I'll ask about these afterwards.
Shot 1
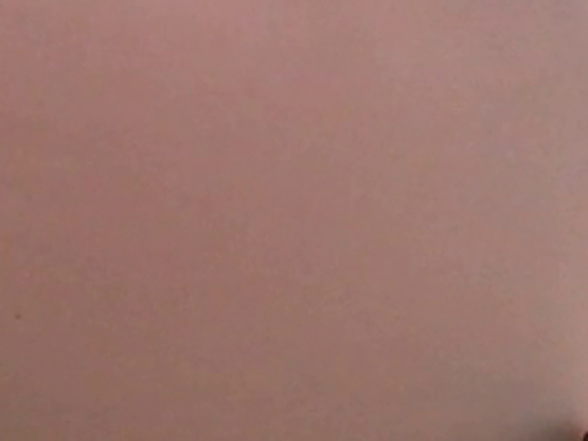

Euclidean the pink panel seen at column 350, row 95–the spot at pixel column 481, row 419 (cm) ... 3.4
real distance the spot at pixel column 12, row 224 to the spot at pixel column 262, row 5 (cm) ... 3.0
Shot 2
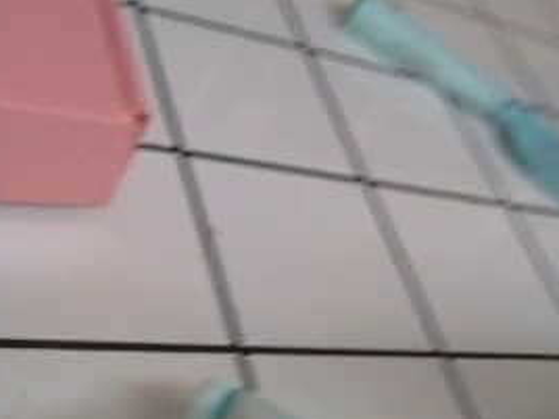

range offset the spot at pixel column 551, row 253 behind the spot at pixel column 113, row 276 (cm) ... 15.7
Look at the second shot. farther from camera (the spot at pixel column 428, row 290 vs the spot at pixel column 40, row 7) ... spot at pixel column 428, row 290
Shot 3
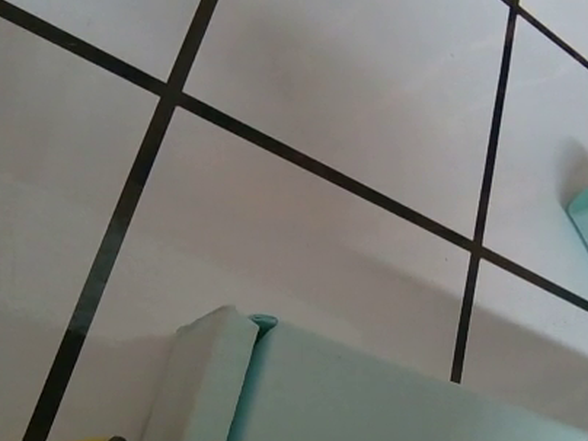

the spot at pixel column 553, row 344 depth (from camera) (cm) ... 18.1
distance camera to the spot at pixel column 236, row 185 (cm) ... 14.4
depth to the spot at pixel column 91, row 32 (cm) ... 13.7
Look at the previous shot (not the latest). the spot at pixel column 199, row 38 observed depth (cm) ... 42.4
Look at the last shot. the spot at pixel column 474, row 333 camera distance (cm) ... 16.6
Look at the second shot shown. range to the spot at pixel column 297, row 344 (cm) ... 31.1
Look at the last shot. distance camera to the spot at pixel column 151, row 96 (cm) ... 13.9
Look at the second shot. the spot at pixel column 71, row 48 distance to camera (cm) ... 29.5
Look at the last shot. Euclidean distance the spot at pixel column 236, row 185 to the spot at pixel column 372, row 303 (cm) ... 4.8
